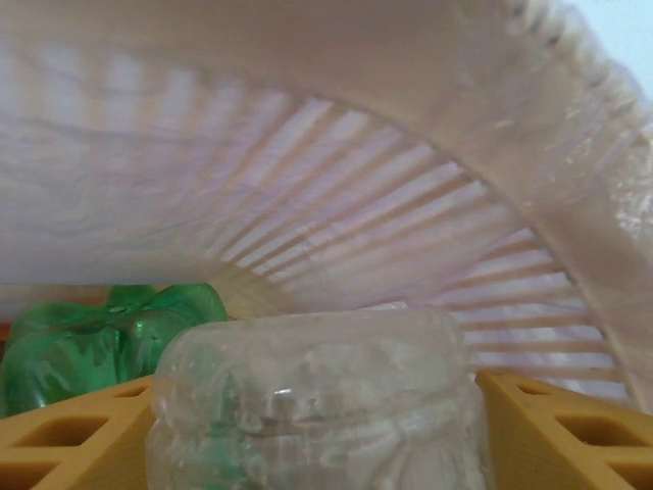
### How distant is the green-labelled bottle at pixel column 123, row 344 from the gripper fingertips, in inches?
about 3.1 inches

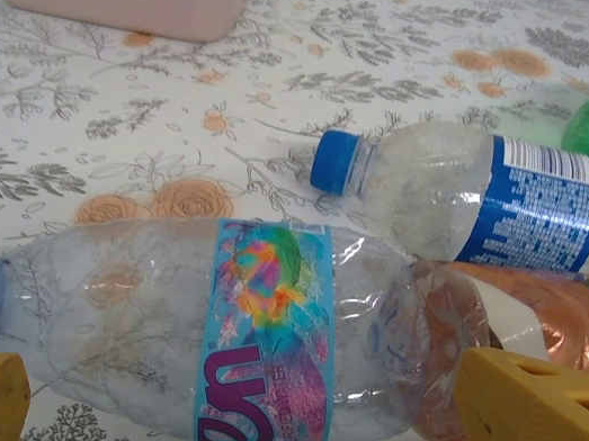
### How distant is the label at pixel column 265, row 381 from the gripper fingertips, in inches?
about 1.2 inches

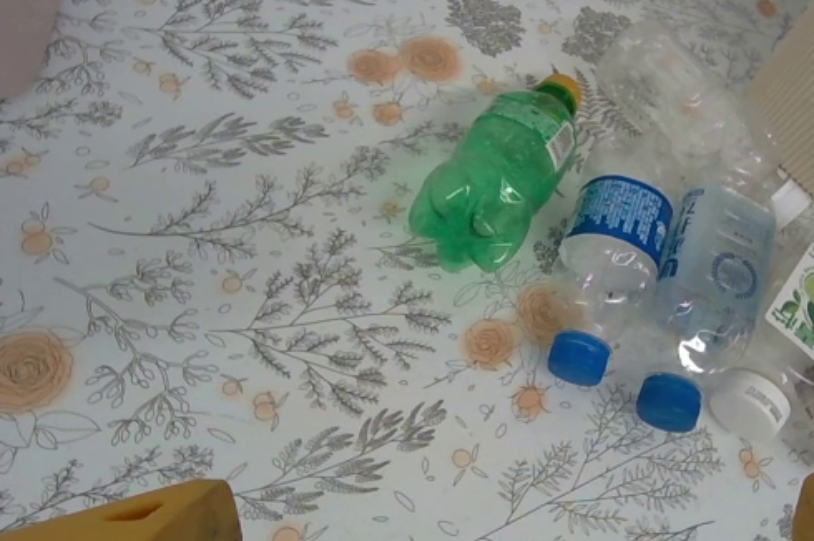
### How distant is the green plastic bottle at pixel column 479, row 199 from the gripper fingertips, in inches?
about 9.6 inches

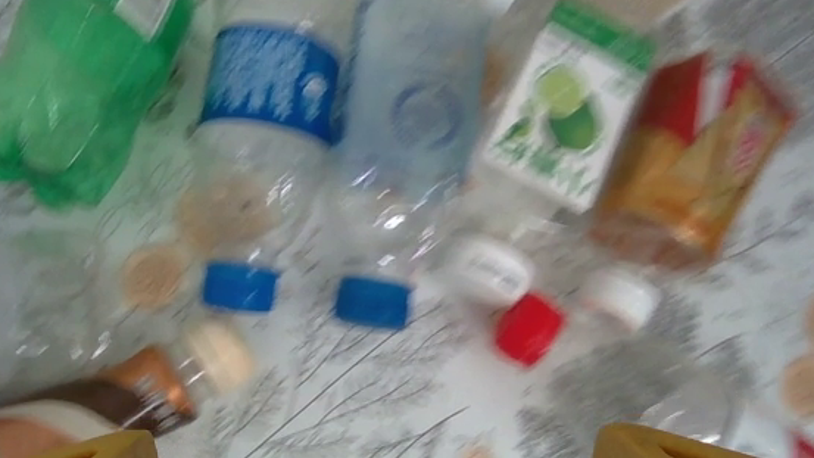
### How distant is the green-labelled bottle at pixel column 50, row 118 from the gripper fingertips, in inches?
about 7.0 inches

